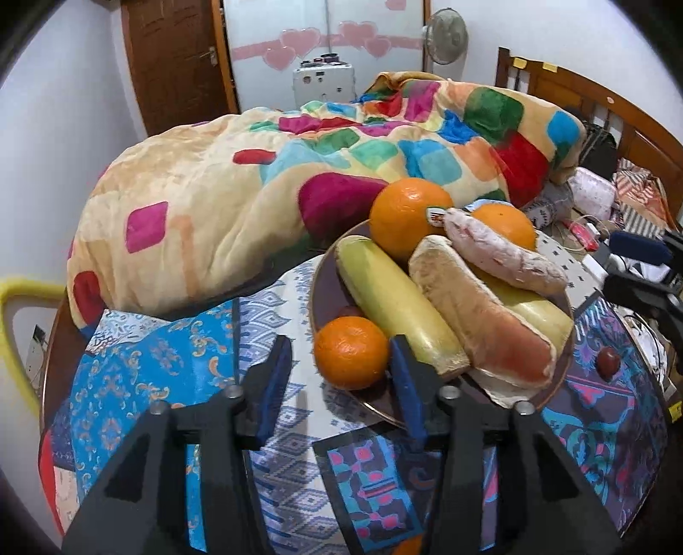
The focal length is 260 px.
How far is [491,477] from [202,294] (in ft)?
1.204

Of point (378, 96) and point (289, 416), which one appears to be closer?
point (289, 416)

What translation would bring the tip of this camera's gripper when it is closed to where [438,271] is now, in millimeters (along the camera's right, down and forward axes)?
(55, -37, 11)

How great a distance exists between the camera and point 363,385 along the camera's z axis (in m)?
0.114

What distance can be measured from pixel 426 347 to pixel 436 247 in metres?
0.058

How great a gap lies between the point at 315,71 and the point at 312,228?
1377mm

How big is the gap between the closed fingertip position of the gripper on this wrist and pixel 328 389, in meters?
0.036

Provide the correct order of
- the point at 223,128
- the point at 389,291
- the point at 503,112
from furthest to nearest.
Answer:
the point at 223,128, the point at 503,112, the point at 389,291

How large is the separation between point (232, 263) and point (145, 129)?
8.252 feet

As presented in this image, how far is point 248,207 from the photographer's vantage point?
1.138 feet

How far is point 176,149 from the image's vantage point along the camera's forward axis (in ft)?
1.564

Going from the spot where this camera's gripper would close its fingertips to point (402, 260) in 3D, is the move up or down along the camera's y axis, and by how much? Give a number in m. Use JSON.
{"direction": "up", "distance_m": 0.045}

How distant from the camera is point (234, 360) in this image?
161 millimetres

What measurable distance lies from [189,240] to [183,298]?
0.082 meters

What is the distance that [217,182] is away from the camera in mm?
367

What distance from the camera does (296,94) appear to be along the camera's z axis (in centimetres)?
126.1

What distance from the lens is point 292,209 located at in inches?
12.58

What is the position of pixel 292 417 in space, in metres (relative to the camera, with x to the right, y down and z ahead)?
(-0.029, 0.082, 0.133)

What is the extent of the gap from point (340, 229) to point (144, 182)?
1.314 ft

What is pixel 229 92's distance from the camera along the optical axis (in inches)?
51.53

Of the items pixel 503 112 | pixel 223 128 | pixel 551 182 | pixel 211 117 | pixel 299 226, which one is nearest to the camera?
pixel 299 226

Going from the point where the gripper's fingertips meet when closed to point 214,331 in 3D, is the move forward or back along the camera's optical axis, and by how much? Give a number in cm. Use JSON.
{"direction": "forward", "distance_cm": 4.8}

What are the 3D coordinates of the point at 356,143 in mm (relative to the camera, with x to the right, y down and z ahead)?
(27, -254, 464)

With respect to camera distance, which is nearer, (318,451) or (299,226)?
(318,451)

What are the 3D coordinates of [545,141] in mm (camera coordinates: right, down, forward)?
(419, -274, 365)

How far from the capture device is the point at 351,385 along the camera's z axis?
113mm

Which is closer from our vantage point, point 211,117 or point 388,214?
point 388,214
